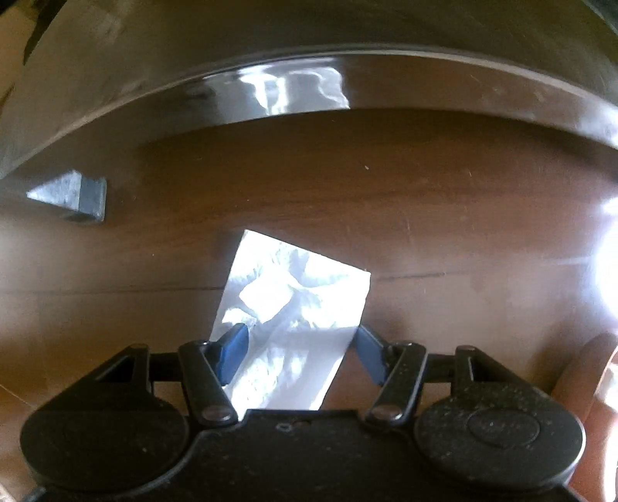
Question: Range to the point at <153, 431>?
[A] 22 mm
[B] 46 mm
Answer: B

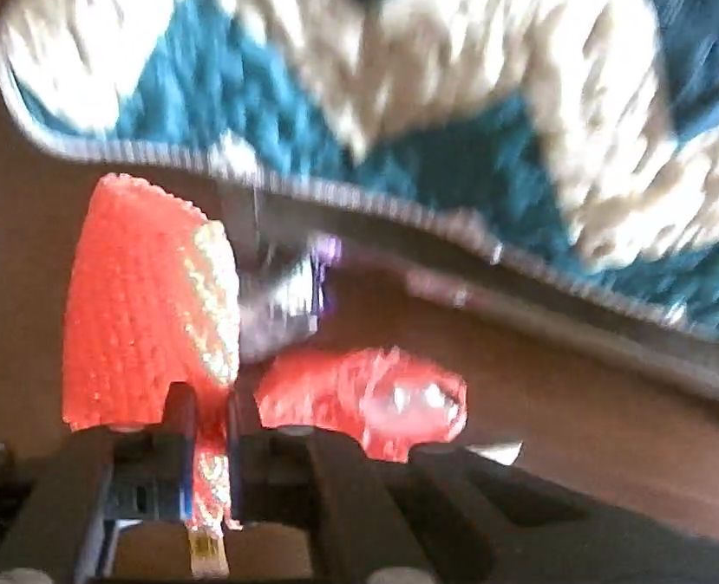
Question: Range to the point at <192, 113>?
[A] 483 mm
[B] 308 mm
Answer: B

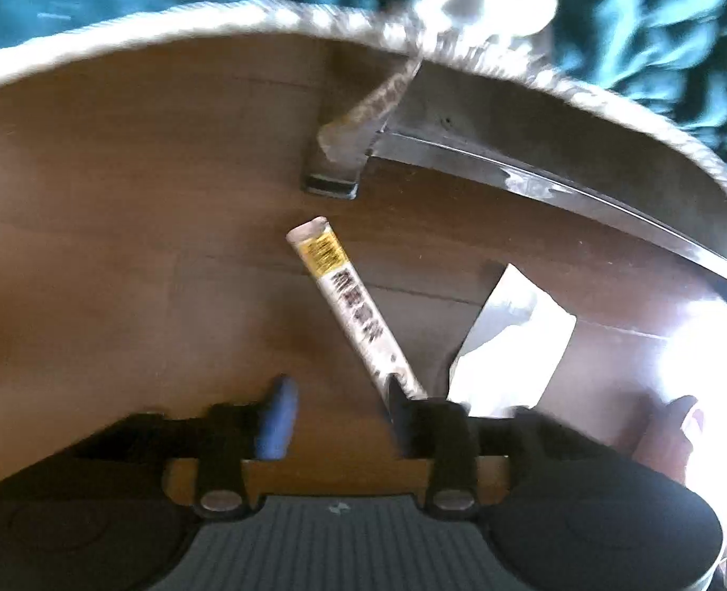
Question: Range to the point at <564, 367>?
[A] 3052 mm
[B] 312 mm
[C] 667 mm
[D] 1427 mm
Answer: B

